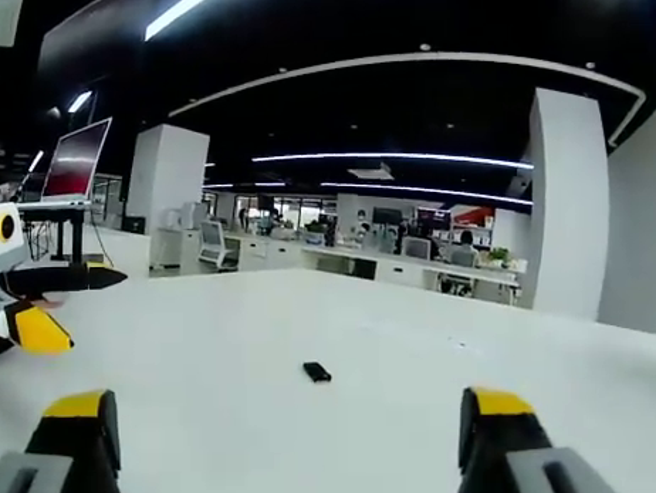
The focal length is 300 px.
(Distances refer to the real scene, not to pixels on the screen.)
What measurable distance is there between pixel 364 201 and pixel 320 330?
4.766m

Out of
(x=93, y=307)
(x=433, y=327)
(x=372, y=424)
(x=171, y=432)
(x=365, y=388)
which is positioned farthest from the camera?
(x=433, y=327)

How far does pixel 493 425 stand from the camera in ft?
0.235

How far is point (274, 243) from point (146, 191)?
2.852m

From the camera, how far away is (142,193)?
14.398 feet

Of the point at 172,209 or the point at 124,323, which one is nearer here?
the point at 124,323

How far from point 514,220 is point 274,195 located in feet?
14.359

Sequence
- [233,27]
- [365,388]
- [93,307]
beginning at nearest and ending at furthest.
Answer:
[365,388] → [93,307] → [233,27]

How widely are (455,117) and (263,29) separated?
2.596 m

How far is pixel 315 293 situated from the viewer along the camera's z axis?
2.582 feet

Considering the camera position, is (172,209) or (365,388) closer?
(365,388)

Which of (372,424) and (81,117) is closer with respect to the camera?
(372,424)

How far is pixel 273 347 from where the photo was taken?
386 mm

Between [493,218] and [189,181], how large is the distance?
5.449 metres

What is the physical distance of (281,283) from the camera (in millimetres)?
867

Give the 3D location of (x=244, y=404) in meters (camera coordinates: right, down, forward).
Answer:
(-0.074, 0.146, 0.242)

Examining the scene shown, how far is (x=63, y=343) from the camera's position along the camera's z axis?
13.1cm

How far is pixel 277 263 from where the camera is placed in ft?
10.355

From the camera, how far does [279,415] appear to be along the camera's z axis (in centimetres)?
23.6

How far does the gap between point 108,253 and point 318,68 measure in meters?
2.750

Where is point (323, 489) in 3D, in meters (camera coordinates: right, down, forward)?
(0.003, 0.160, 0.151)

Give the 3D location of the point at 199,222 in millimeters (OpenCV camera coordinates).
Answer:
(-1848, -370, 4057)

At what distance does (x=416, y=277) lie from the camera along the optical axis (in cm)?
249.4
